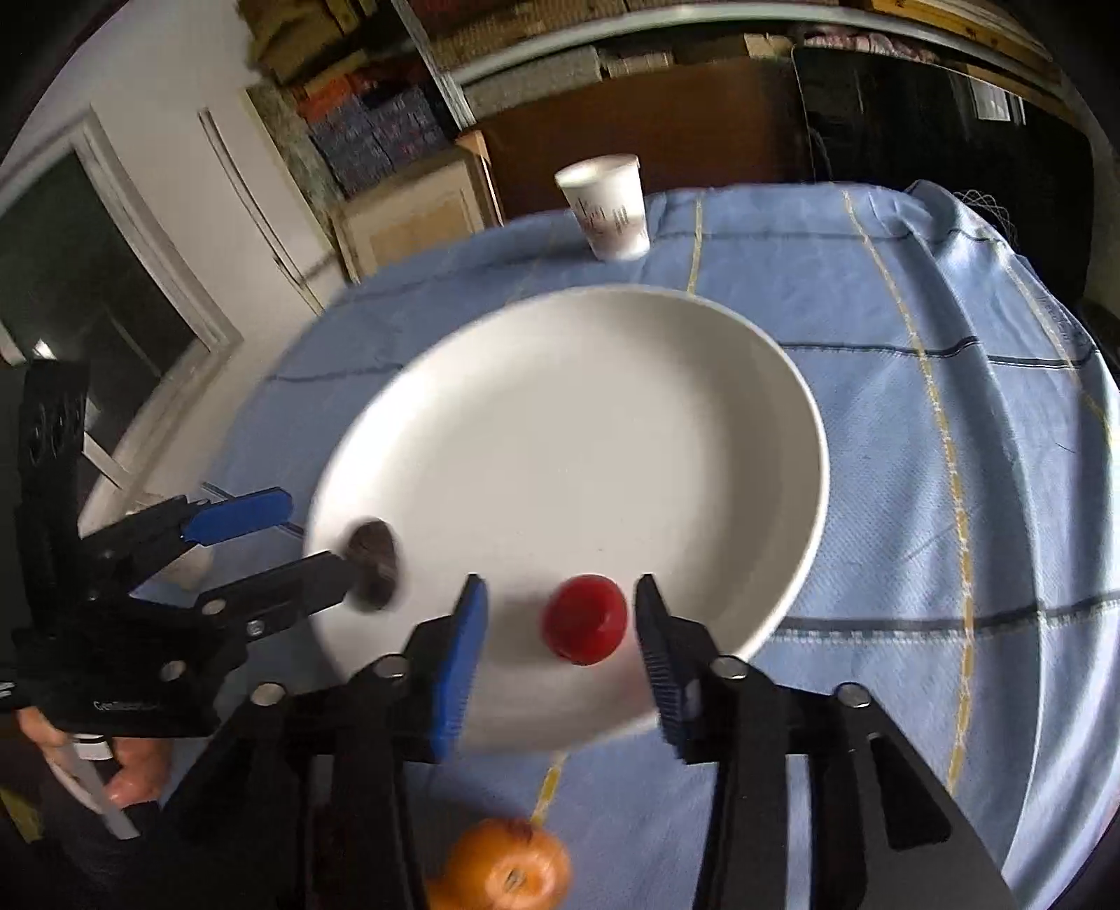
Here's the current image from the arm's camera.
**the red tomato, width
Tell me briefly.**
2.7 cm or so.

**What's the as-the-crow-flies distance from the white plate at <624, 431> to the red tomato at <585, 614>? Tell me briefly.**
roughly 11.0 cm

